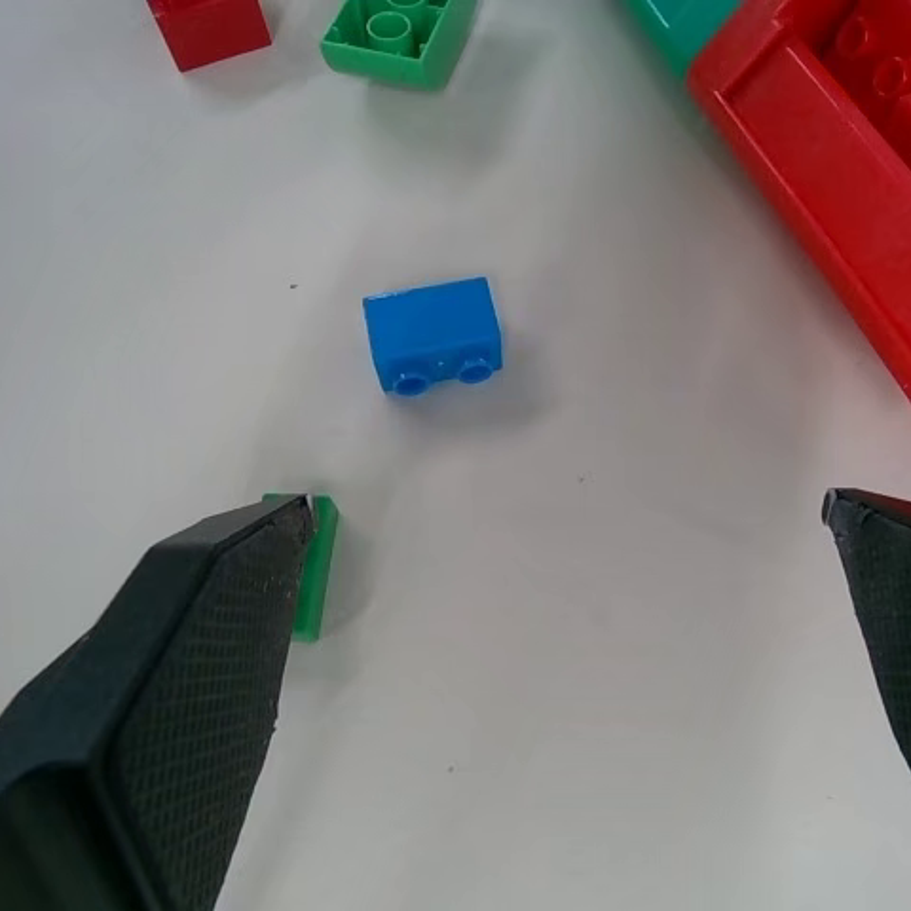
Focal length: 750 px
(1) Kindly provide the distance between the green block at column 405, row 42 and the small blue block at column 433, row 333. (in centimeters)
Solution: 9.4 cm.
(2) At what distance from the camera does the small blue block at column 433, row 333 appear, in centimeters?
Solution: 17.8 cm.
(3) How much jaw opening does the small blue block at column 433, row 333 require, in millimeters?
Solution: 30 mm.
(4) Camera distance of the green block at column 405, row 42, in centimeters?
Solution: 21.0 cm.
